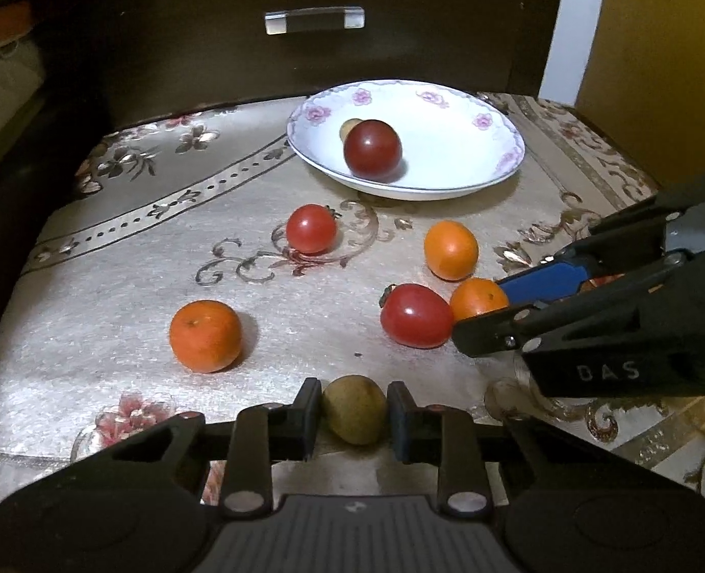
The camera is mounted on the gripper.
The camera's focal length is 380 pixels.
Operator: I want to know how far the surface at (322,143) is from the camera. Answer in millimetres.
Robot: 279
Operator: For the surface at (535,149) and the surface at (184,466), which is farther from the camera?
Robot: surface at (535,149)
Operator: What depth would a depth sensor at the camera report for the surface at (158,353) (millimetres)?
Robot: 174
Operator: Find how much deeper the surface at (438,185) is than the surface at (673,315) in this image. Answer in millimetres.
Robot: 189
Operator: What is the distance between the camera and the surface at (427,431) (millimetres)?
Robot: 101
